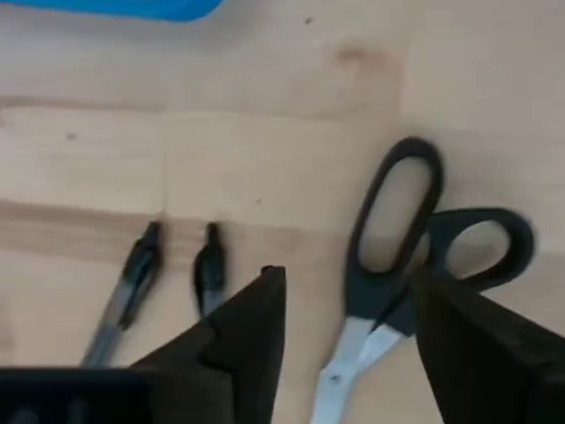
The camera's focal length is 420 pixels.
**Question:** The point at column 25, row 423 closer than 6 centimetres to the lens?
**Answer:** yes

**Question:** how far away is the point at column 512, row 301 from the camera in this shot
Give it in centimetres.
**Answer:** 17.2 centimetres

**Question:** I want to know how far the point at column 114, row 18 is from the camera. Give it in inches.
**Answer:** 6.6 inches

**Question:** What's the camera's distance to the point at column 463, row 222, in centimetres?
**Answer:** 16.1 centimetres

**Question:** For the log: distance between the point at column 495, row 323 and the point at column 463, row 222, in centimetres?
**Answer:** 9.8 centimetres

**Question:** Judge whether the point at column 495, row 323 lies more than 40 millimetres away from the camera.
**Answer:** yes

